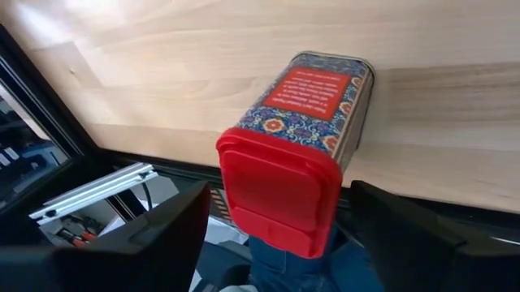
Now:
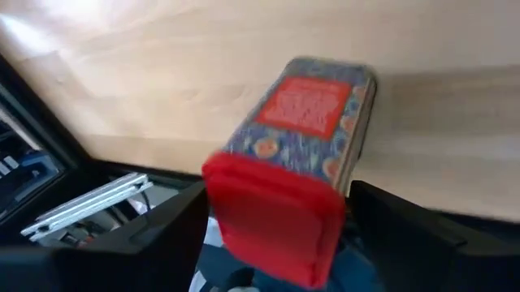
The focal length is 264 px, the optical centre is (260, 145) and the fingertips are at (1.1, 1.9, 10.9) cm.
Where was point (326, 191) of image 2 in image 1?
[326, 161]
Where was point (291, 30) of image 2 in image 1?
[297, 28]
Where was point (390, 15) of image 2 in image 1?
[389, 15]
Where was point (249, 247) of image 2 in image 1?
[257, 220]
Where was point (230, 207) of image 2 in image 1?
[240, 177]
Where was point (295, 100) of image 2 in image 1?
[299, 87]
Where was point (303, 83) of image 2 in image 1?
[307, 74]
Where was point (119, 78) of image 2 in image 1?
[131, 68]
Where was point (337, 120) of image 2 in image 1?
[337, 104]
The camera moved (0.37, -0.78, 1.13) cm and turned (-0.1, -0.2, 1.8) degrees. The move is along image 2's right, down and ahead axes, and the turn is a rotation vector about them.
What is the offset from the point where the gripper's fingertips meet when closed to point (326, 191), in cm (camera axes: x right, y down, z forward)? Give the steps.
In image 1: (326, 161)
Lens distortion: small
Without the rotation = (326, 161) rotated by (0.1, 0.2, -1.8) degrees = (327, 158)
Parallax in y = 158 - 191 = -33 px
Pixels from centre = 158 - 145 = 13 px
Depth = (focal length * move down - pixels from centre * move ahead) / parallax = (264 * (-0.78) - 13 * 1.13) / (-33) = (-205.92 - 14.69) / (-33) = -220.61 / (-33) = 6.7 cm
Right of the camera = (x - centre x) * depth / focal length = (326 - 260) * 6.7 / 264 = 1.7 cm
Down from the camera = (y - centre y) * depth / focal length = (191 - 145) * 6.7 / 264 = 1.2 cm
From the fingertips = (right, down, depth) - fingertips = (1.7, 1.2, 6.7) - (1.1, 1.9, 10.9) = (0.6, -0.7, -4.2) cm
Between the fingers? no
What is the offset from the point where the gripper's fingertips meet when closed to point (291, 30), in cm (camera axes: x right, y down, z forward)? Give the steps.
In image 1: (297, 28)
Lens distortion: small
Without the rotation = (297, 28) rotated by (0.1, 0.2, -1.8) degrees = (294, 26)
Parallax in y = 26 - 30 = -4 px, too small to triangulate
Depth by eye ~ 12.8 cm
Right of the camera = (x - centre x) * depth / focal length = (291 - 260) * 12.8 / 264 = 1.5 cm
Down from the camera = (y - centre y) * depth / focal length = (30 - 145) * 12.8 / 264 = -5.6 cm
From the fingertips = (right, down, depth) - fingertips = (1.5, -5.6, 12.8) - (1.1, 1.9, 10.9) = (0.4, -7.5, 1.9) cm
Between the fingers? no
